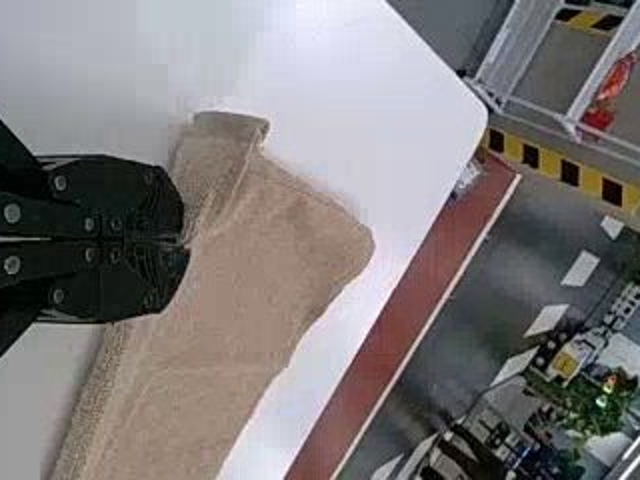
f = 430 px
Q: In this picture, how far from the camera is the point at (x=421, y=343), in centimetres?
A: 333.3 cm
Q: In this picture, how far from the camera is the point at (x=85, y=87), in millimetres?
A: 228 mm
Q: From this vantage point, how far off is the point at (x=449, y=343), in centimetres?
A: 385.8 cm
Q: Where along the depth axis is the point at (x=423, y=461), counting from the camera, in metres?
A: 5.872 m
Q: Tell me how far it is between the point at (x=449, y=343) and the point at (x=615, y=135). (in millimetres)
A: 2504 mm
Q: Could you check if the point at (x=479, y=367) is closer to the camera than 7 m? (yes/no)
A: yes
